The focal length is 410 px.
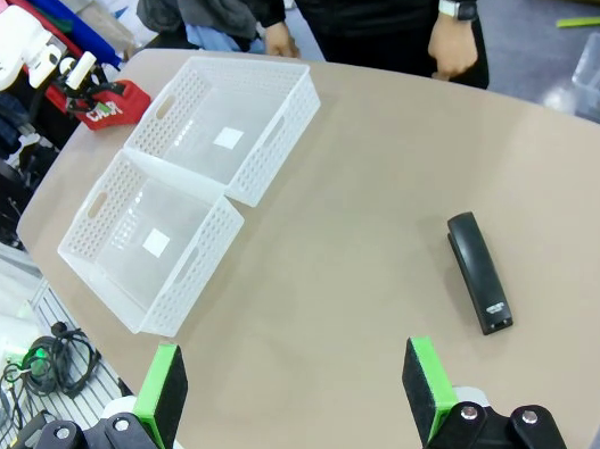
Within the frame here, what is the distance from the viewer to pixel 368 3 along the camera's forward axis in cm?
65.9

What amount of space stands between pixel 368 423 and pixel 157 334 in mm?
323

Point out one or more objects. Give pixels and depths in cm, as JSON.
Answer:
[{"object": "table", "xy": [356, 227], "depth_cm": 49.3}]

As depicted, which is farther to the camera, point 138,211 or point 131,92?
point 131,92

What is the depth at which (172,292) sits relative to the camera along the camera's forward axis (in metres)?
0.495

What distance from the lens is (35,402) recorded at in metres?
0.773

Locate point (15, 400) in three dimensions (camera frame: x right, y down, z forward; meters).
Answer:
(-0.693, 0.428, 0.772)

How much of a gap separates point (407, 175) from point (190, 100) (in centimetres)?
44.4

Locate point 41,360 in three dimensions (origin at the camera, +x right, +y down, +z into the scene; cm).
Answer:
(-60.5, 31.8, 80.0)

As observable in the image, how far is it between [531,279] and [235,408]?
0.362 m

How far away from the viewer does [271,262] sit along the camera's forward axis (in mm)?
523

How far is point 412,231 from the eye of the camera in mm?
461

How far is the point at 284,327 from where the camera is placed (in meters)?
0.475

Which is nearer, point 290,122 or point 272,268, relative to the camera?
point 272,268

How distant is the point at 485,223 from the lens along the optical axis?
426 mm

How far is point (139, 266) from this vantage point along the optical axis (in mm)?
624

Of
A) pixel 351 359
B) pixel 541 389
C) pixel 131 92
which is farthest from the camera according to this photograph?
pixel 131 92

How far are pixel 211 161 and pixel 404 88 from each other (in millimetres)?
324
